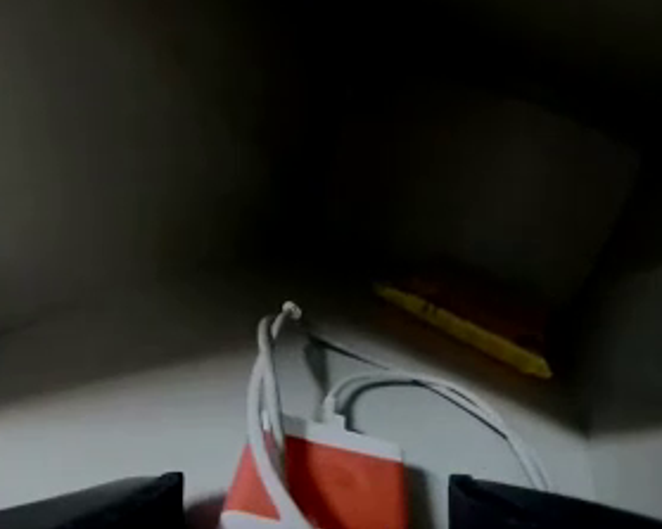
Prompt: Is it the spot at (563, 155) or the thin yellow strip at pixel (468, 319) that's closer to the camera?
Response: thin yellow strip at pixel (468, 319)

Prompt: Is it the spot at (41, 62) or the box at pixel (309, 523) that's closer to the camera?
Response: box at pixel (309, 523)

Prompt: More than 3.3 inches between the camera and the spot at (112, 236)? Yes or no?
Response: yes

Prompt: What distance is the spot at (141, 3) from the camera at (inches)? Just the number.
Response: 5.5

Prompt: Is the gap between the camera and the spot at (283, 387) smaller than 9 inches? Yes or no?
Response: yes

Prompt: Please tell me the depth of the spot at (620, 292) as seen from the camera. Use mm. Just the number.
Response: 226

